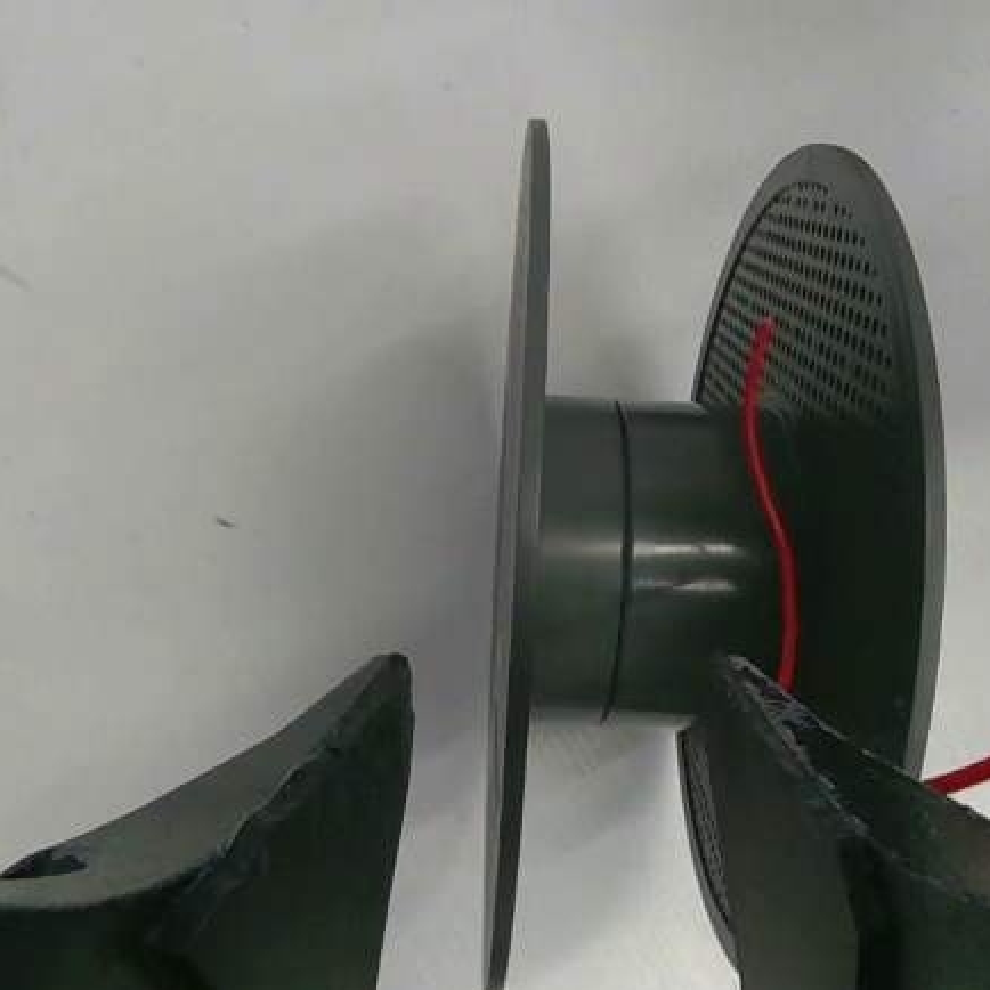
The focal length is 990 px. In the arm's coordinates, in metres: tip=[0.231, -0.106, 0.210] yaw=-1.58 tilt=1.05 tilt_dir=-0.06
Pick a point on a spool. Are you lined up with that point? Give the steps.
Spool: at (633, 534)
Spot straight below the gripper: (542, 695)
Error right in the picture ≈ 0.018 m
Error up in the picture ≈ 0.033 m
Picture right, in the arm's axes = (cos(yaw), sin(yaw)) = (cos(-1.58), sin(-1.58)) = (-0.009, -1.000)
Picture up, in the arm's axes = (-sin(yaw), cos(yaw)) = (1.000, -0.009)
Move = error right × picture right + error up × picture up = 0.018 × (-0.009, -1.000) + 0.033 × (1.000, -0.009) = (0.033, -0.018) m
Target = tip + move = (0.231, -0.106) + (0.033, -0.018) = (0.264, -0.124) m
Length of the move = √(0.033² + (-0.018)²) = 0.038 m
Lined up (within 0.02 m)? 0.038 ≥ 0.02, so no
